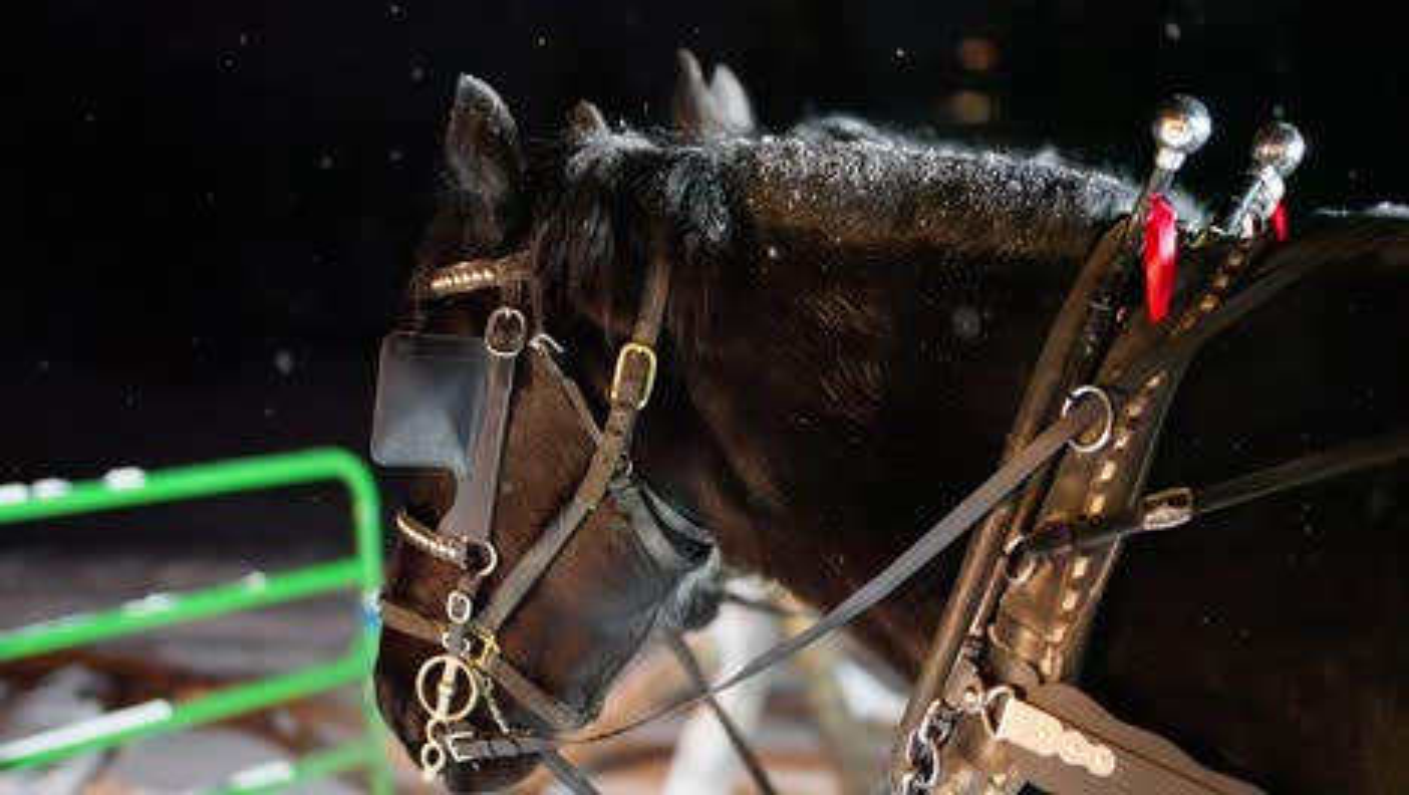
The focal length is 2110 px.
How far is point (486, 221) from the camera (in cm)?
237.2
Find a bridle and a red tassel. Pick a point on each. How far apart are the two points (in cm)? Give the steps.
Bridle: at (474, 510), depth ≈ 240.7 cm
Red tassel: at (1160, 257), depth ≈ 194.8 cm
Gap across the image ≈ 72.9 cm
Depth gap = 240.7 - 194.8 = 45.9 cm
Total distance = sqrt(gap across the image^2 + depth gap^2) = sqrt(72.9^2 + 45.9^2) = 86.1 cm
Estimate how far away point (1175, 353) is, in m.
1.91
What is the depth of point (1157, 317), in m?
1.94
